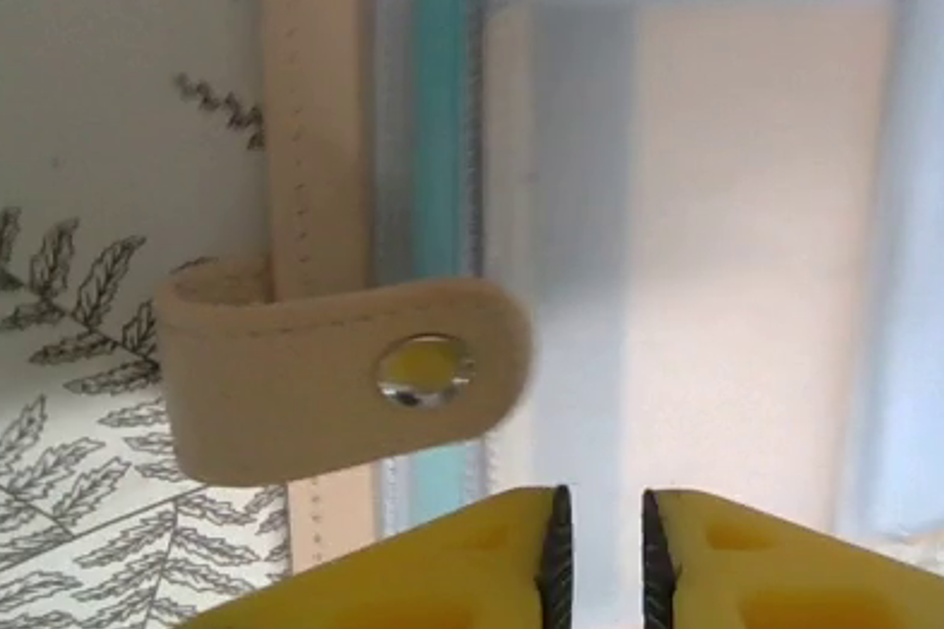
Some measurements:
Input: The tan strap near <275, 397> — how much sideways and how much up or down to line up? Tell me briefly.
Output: Roughly 3.4 centimetres left and 1.1 centimetres up.
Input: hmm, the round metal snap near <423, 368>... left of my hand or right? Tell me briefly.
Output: It's left for the round metal snap near <423, 368>.
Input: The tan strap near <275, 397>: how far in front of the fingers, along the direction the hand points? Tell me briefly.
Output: 0.7 centimetres along the approach axis.
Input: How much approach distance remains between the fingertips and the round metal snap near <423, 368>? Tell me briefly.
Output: About 1.0 centimetres, forward only.
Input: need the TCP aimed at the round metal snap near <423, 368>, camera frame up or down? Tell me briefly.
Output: Go up to aim at the round metal snap near <423, 368>.
